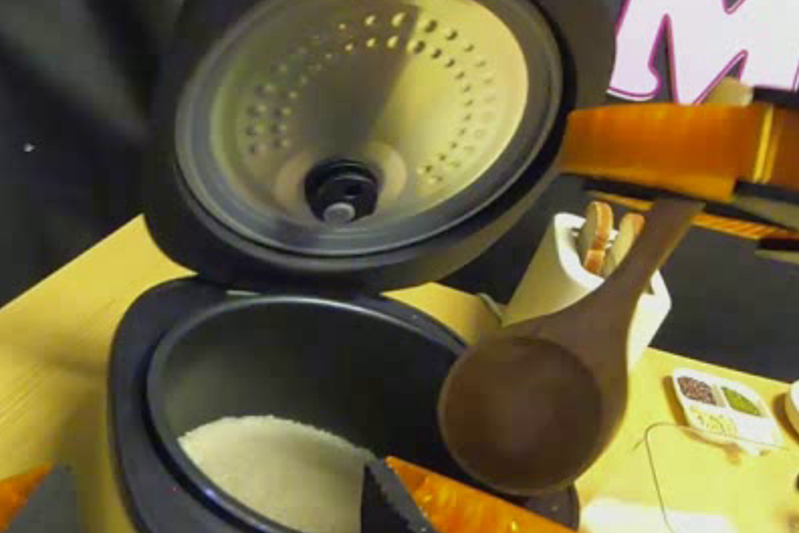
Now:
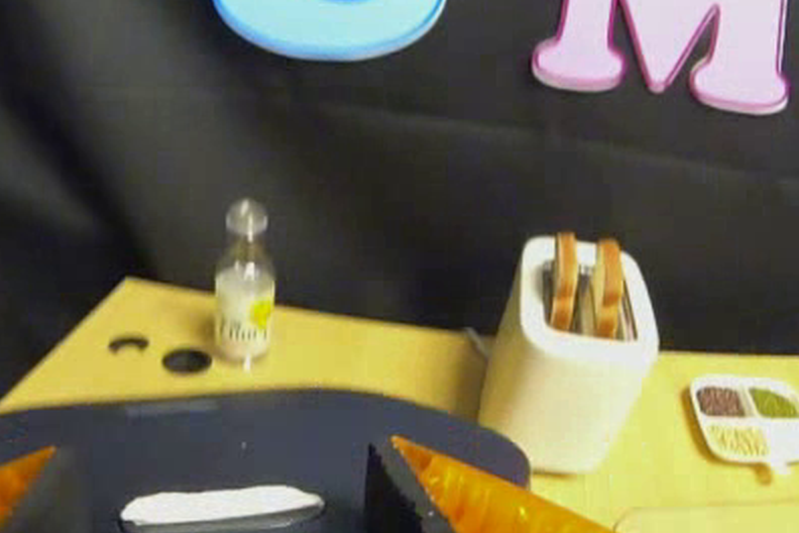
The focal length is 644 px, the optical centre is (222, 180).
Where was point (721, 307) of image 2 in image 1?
[698, 325]
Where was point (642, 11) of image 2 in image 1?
[683, 42]
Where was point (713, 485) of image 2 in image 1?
[691, 454]
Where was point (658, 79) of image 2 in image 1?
[684, 103]
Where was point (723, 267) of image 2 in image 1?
[706, 294]
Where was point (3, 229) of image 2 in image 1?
[55, 126]
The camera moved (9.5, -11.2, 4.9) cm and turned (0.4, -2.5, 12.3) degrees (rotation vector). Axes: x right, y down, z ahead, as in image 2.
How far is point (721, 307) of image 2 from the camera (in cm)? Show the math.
In image 1: (698, 325)
Lens distortion: too large to triangulate
Estimated depth ~ 67.3 cm
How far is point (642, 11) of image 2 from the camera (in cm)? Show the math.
In image 1: (683, 42)
Lens distortion: too large to triangulate
Estimated depth ~ 61.5 cm
